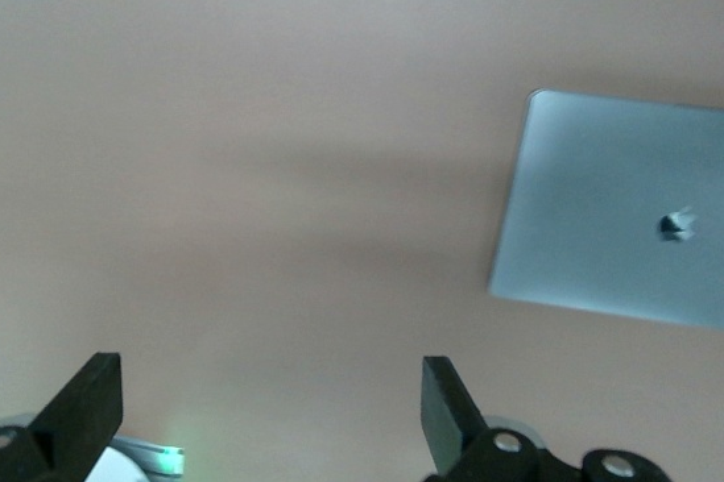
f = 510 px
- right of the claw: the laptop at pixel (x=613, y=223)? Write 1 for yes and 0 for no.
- 1
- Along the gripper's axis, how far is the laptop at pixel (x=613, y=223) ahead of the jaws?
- Around 31.9 centimetres to go.
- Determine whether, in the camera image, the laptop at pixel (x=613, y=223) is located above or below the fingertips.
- In the camera image, the laptop at pixel (x=613, y=223) is above the fingertips.
